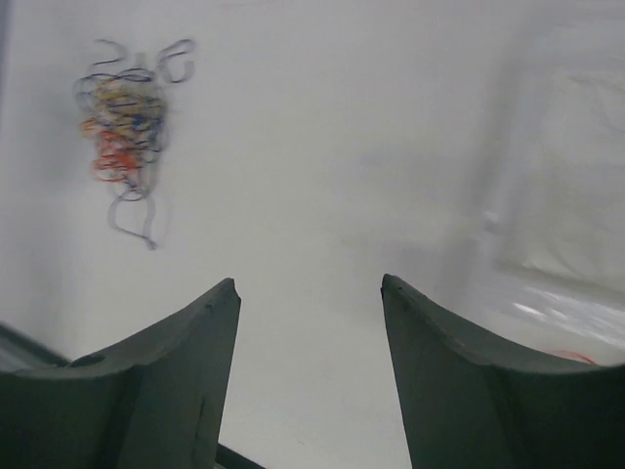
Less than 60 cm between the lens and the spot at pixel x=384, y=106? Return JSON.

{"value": true}

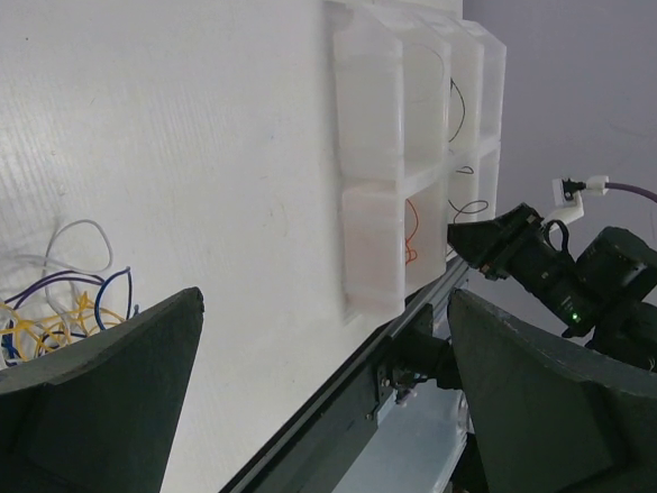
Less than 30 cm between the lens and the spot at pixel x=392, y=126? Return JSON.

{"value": false}

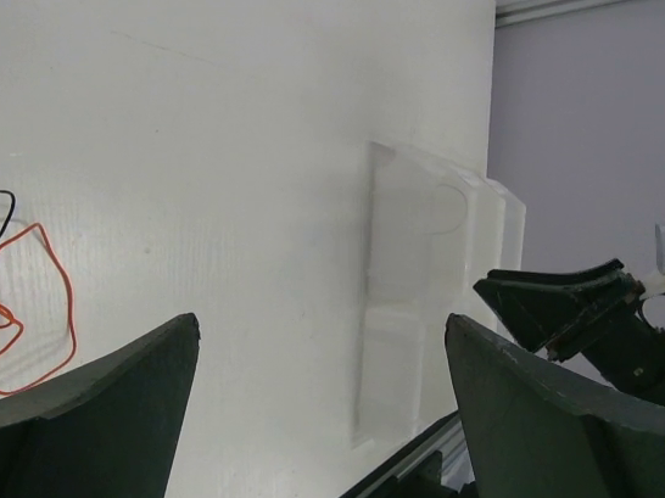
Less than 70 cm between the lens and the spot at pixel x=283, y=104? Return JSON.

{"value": true}

